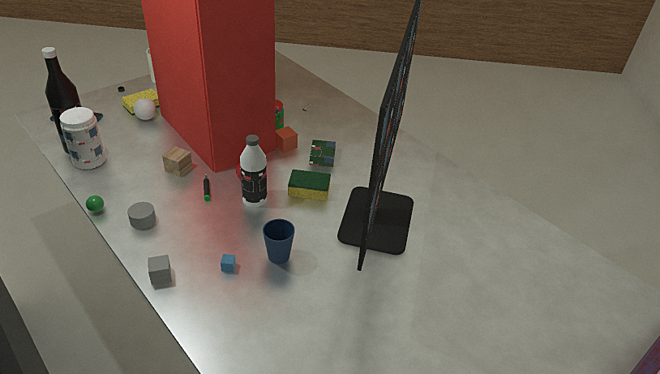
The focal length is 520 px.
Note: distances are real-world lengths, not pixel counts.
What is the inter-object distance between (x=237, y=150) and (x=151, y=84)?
553 millimetres

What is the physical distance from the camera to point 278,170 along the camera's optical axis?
147.3 cm

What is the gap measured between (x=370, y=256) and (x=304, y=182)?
278mm

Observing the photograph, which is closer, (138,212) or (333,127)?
(138,212)

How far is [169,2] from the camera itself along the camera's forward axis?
4.148 ft

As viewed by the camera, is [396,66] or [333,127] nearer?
[396,66]

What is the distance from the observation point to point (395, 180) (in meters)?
1.47

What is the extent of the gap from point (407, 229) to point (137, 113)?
895mm

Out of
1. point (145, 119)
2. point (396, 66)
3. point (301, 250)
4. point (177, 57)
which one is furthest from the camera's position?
point (145, 119)

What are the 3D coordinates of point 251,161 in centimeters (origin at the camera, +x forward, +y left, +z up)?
(126.0, 19.0, 6.3)

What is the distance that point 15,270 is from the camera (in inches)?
83.70

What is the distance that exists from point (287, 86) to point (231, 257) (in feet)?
2.76

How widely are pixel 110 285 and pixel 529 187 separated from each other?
2.08 meters

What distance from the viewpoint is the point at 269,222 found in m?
1.19

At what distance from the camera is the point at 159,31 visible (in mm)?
1390

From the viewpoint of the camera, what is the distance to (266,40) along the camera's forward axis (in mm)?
1309

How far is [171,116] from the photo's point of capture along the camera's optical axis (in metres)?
1.57

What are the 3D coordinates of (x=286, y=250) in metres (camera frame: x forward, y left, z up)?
(1.179, 0.098, -0.143)

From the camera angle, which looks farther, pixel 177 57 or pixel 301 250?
pixel 177 57

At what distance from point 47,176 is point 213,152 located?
63.16 inches

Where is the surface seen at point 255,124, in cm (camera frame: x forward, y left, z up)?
(144.1, 20.6, 17.3)

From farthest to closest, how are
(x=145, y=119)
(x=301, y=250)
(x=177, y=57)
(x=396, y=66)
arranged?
(x=145, y=119)
(x=177, y=57)
(x=301, y=250)
(x=396, y=66)

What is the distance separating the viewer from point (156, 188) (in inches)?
54.45
